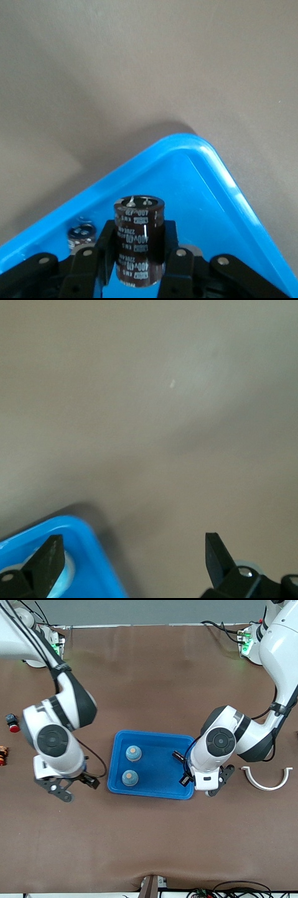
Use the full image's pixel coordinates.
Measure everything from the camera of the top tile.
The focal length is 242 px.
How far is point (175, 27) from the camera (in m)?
0.216
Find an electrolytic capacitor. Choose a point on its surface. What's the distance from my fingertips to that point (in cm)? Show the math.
Where the fingertips would meet: pixel (140, 242), depth ≈ 16.4 cm
Electrolytic capacitor: pixel (139, 238), depth ≈ 12.7 cm
Ahead = object depth − fingertip depth = 12.7 − 16.4 = -3.7 cm
Right of the fingertips ≈ 0.2 cm
Down from the fingertips ≈ -1.6 cm
Straight-line distance = √(ahead² + right² + down²) = √((-3.7)² + 0.2² + (-1.6)²) = 4.0 cm
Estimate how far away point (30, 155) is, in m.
0.241
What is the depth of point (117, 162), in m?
0.244
